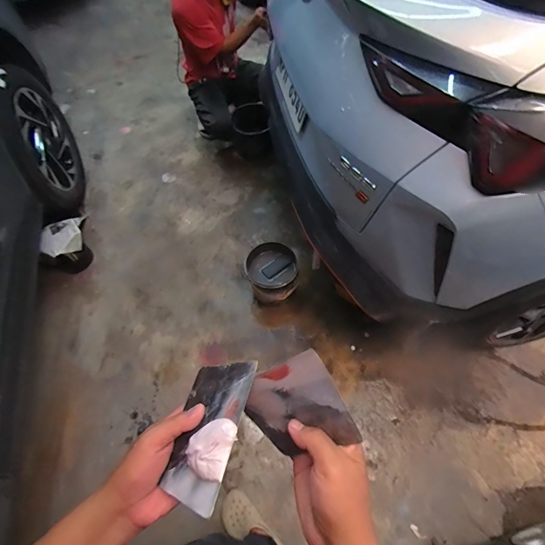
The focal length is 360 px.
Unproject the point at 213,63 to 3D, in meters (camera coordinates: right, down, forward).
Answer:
(-0.339, -1.197, 2.051)

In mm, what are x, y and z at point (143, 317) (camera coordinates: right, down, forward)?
(-619, 214, 1718)

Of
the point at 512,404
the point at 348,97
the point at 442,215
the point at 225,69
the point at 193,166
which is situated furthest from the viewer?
the point at 193,166

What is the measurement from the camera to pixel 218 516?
4.172ft

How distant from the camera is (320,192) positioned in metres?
1.247

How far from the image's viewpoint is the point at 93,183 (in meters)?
2.154

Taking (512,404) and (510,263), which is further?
(512,404)

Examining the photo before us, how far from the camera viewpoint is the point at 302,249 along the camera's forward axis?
1764mm

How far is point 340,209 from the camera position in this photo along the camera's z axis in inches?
45.84

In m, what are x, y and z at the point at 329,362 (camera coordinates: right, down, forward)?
(0.239, 0.379, 1.500)

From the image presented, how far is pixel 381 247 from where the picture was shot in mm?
1049

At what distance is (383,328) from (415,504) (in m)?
0.646

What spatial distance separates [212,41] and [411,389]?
2.005m

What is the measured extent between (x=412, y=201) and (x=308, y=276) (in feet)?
2.750

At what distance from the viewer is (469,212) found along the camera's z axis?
31.03 inches

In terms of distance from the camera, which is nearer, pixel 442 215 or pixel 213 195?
pixel 442 215

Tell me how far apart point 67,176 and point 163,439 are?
82.82 inches

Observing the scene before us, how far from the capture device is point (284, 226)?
2078mm

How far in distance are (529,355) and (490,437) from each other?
390mm

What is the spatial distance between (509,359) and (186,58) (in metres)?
2.187

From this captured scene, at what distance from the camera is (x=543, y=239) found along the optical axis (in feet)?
2.769

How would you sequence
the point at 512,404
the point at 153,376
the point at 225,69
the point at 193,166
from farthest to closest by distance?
the point at 193,166 → the point at 225,69 → the point at 153,376 → the point at 512,404

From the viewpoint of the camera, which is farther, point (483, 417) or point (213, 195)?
point (213, 195)
